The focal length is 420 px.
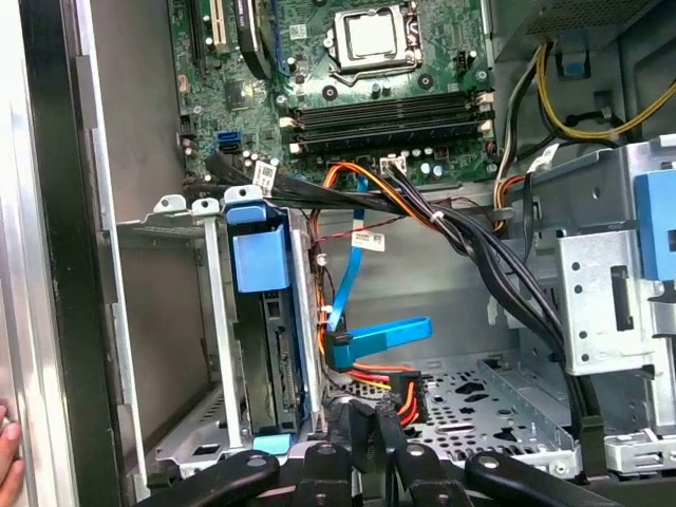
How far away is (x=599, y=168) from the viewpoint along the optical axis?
0.199 metres

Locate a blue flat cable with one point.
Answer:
(375,340)

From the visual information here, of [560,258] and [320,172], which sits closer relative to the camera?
[560,258]

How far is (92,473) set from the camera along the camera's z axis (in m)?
0.176

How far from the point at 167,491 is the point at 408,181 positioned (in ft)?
0.756

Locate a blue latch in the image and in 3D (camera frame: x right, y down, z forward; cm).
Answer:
(258,254), at (-3.5, -0.2, 19.0)

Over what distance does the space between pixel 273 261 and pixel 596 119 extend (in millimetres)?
295

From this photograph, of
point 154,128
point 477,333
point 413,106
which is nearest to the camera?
point 154,128

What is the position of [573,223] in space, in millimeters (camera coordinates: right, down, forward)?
(130, -20, 229)

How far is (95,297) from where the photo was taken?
0.175 metres

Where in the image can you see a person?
(8, 465)

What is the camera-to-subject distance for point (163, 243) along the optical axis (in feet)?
0.930

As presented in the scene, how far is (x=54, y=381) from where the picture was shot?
1.174ft

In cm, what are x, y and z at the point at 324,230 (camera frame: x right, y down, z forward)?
(-0.9, -2.3, 33.5)

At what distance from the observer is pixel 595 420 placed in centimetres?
17.4

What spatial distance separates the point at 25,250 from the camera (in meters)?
0.355

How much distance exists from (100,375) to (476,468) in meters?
0.152

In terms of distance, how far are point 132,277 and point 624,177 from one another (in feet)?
0.837

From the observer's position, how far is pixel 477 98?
30.9 cm

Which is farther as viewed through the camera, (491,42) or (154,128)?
(491,42)
